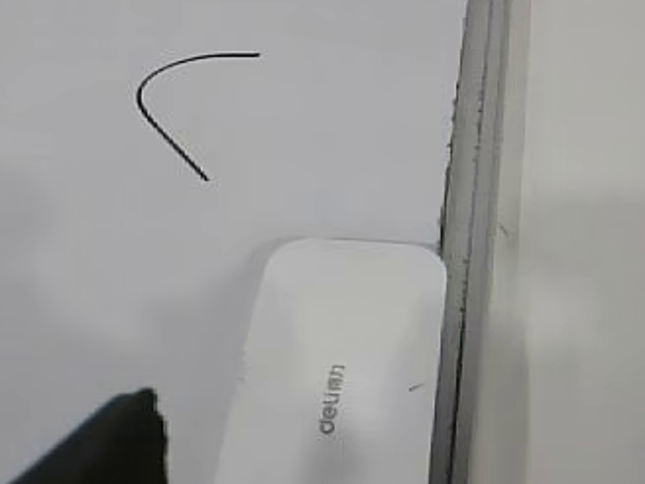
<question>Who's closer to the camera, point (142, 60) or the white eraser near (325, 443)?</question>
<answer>the white eraser near (325, 443)</answer>
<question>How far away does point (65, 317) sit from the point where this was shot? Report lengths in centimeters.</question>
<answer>approx. 35.2 cm</answer>
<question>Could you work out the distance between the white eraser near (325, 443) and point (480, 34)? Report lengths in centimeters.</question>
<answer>approx. 21.8 cm</answer>
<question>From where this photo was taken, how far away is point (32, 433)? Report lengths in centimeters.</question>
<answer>approx. 32.6 cm</answer>
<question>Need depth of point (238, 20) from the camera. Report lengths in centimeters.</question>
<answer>approx. 43.9 cm</answer>
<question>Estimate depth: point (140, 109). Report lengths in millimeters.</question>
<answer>approx. 410 mm</answer>
